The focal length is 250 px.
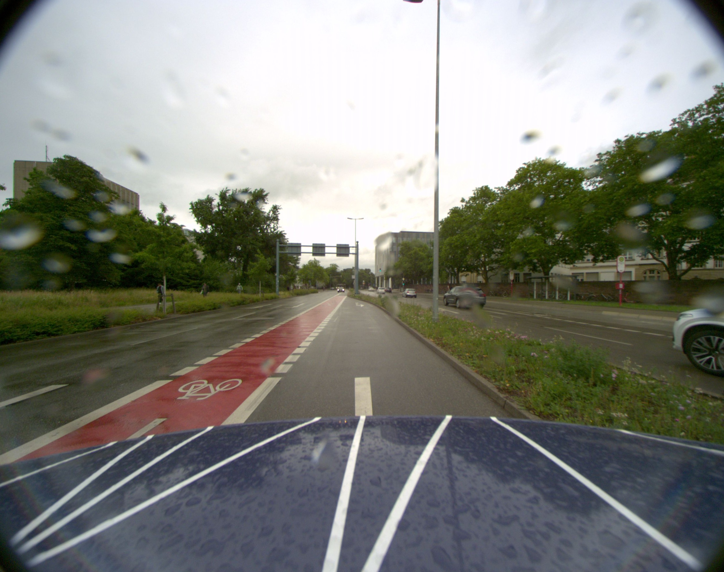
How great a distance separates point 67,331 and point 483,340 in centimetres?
1312

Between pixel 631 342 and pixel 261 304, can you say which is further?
pixel 261 304

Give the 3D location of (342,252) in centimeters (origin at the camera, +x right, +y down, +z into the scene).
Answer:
(-292, -501, 3520)

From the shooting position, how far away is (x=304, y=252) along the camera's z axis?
3440 centimetres

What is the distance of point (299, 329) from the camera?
9997 mm

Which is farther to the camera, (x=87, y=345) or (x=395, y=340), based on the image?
(x=87, y=345)

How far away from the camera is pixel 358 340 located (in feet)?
25.8

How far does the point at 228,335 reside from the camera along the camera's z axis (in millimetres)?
9248

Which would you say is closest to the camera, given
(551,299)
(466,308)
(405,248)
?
(466,308)

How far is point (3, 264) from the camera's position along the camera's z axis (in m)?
20.5

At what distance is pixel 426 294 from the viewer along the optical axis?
2060 inches

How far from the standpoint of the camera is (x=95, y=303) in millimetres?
16249

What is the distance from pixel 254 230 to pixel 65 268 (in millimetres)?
24634

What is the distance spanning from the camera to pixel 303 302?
26.4 m

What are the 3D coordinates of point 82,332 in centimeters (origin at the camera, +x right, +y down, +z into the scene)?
(-985, 152, 892)

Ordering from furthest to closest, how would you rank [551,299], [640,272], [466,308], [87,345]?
[640,272], [551,299], [466,308], [87,345]

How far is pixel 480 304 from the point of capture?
17.0 metres

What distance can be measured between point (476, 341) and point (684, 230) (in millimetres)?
25272

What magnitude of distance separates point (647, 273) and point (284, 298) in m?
63.6

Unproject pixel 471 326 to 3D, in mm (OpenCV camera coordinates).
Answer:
(3592, 1264, 8446)

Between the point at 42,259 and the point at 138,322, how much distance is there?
14.5 meters

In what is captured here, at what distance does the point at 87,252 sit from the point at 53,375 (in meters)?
21.9

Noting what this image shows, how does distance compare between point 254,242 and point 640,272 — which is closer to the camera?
point 254,242
